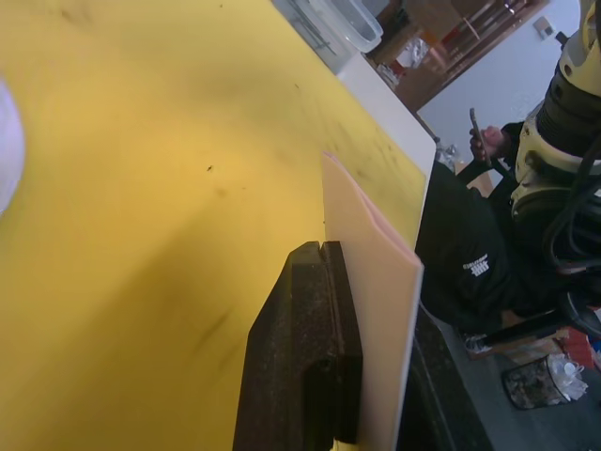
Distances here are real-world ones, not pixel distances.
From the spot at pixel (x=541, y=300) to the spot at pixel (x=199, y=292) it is 1136 mm.
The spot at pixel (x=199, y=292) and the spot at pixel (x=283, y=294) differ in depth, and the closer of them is the spot at pixel (x=283, y=294).
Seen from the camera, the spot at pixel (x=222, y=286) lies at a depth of 153 mm.
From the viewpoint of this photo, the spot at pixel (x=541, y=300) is 1020 mm away.
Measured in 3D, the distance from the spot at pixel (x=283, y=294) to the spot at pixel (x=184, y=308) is 79 mm.
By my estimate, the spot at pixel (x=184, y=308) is 136 mm from the camera.
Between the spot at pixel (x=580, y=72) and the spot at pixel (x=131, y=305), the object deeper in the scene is the spot at pixel (x=580, y=72).
